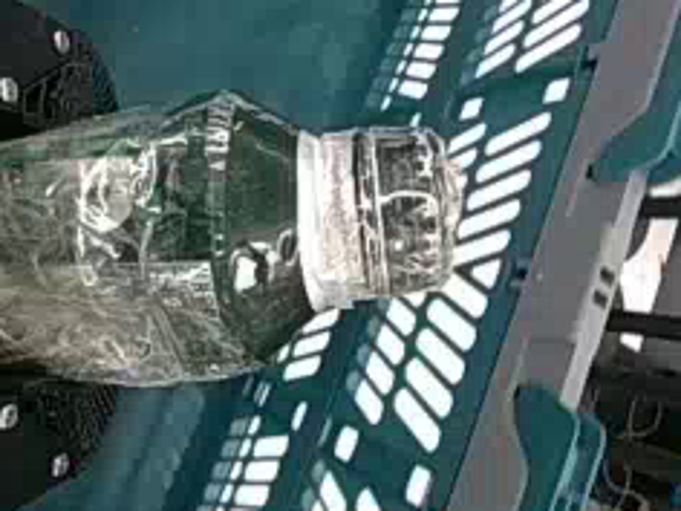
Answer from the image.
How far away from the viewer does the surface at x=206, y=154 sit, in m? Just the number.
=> 0.134
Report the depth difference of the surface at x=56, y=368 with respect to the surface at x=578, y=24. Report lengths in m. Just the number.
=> -0.116
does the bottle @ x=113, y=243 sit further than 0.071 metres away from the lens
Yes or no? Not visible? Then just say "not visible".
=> yes
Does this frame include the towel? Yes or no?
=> no
